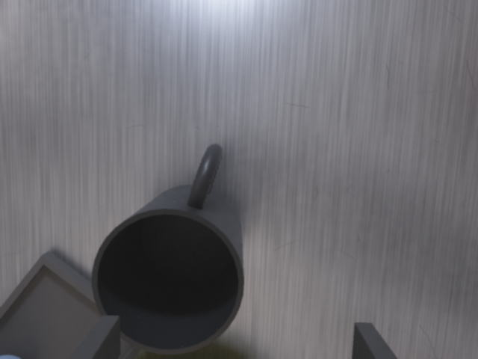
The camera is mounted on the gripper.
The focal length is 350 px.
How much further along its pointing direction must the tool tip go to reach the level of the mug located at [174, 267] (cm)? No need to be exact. 14 cm
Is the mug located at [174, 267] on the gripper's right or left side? Left
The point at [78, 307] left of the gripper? Yes
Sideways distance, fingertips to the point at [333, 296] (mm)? Right 77 mm
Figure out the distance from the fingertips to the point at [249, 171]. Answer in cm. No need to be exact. 16 cm
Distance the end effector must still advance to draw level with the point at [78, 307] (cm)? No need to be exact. 14 cm
